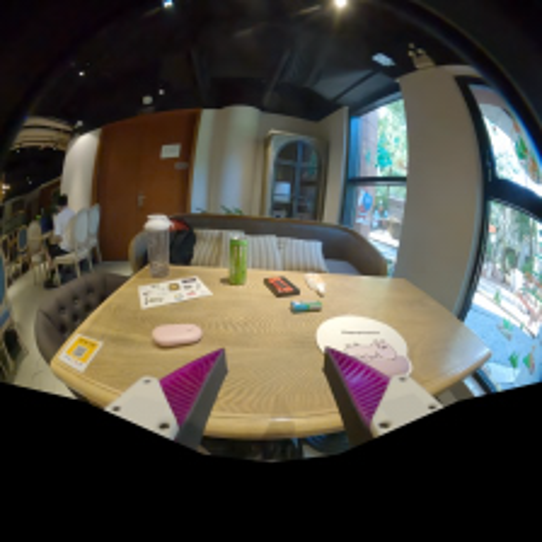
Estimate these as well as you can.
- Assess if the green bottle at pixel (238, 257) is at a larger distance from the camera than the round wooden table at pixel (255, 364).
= Yes
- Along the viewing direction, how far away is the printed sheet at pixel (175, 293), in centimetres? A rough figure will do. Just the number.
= 58
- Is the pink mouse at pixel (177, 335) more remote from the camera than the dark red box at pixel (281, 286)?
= No
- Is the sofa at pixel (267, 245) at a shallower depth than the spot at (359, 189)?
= Yes
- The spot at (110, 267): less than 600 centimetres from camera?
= Yes
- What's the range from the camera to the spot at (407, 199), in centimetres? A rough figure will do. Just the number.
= 131
